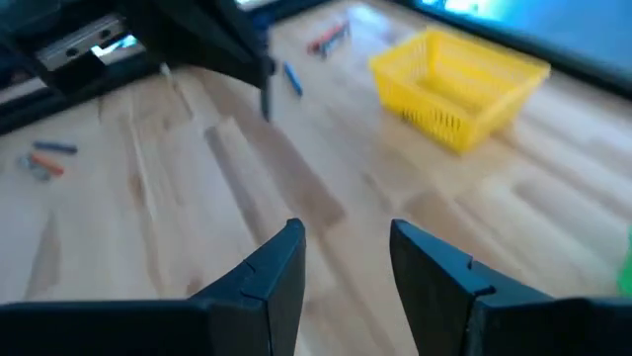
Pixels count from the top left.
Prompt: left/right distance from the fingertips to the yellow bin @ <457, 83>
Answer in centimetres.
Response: Right 16 cm.

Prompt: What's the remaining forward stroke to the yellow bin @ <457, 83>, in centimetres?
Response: About 32 cm.

